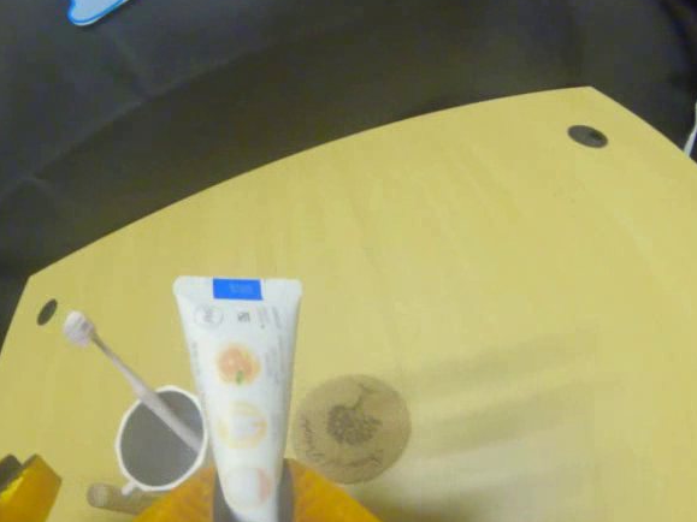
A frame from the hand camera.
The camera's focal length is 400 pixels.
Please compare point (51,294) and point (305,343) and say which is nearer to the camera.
point (305,343)
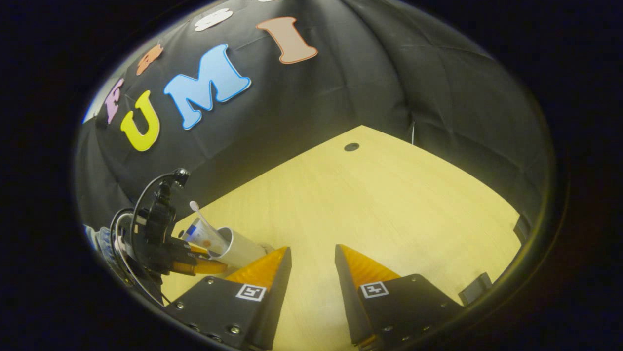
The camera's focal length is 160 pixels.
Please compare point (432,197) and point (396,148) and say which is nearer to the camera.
point (432,197)
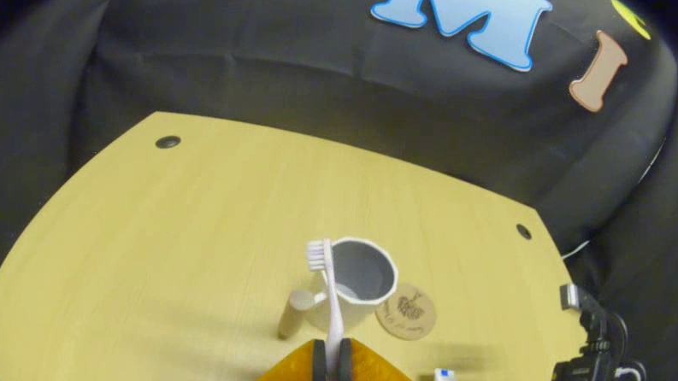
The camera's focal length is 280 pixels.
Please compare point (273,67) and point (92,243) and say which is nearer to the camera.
point (92,243)
